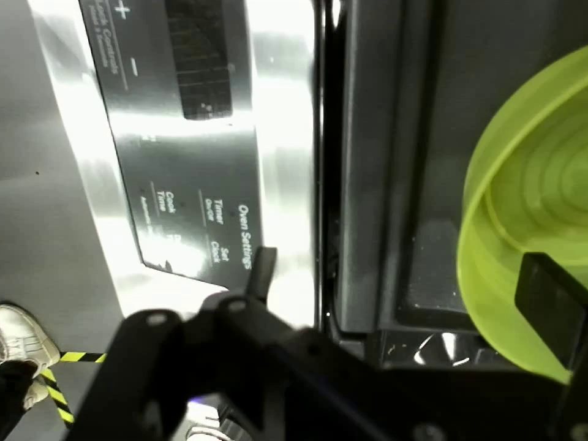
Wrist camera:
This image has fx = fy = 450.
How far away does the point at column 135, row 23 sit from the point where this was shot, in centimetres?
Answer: 19.6cm from the camera.
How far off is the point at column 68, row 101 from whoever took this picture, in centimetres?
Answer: Looks like 22.5cm.
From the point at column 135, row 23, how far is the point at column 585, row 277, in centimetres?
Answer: Around 21.7cm, point to point.
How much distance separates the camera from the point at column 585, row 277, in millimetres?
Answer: Somewhere near 179mm.
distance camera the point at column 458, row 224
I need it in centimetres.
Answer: Maybe 18.9cm.
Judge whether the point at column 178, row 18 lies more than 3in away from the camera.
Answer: Yes
